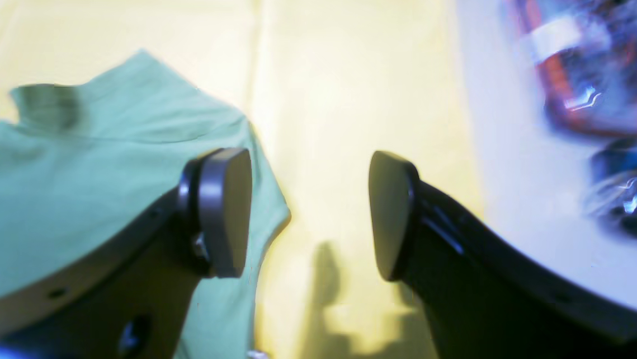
Looking at the spot at 509,229 and the spot at 373,101, the camera sits closer to the spot at 509,229.
In camera coordinates, the spot at 325,86 has a depth of thirty centimetres.
Measured from the camera, the spot at 491,141 is twenty-nine centimetres away.
A straight line from the spot at 509,229 to the spot at 632,223 would be ten centimetres long.
Given the spot at 632,223 and the spot at 172,28, the farther one from the lens is the spot at 172,28.
The spot at 284,272 has a depth from the camera of twenty-four centimetres.
The direct distance between the spot at 373,101 and the spot at 325,86 works out to five centimetres.
